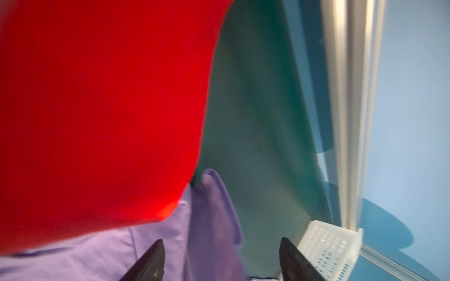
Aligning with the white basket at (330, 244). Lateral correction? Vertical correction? 26.3 cm to the right, then 26.8 cm down
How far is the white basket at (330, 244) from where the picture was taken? 37.7 cm
